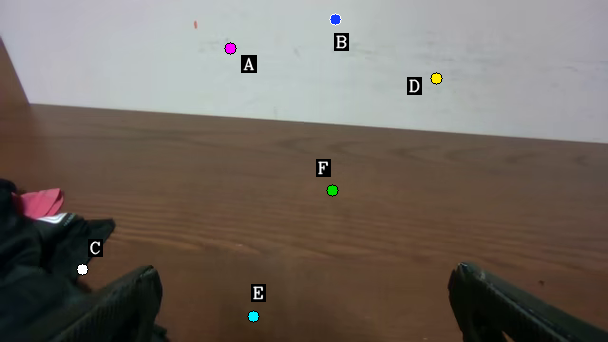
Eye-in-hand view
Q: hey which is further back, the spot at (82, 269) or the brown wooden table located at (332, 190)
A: The brown wooden table located at (332, 190).
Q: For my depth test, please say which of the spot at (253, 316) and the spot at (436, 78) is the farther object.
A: The spot at (436, 78).
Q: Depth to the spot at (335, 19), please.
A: 0.53 m.
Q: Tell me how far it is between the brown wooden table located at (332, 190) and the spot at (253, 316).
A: 0.21 m.
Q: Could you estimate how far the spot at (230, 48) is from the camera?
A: 0.56 m.
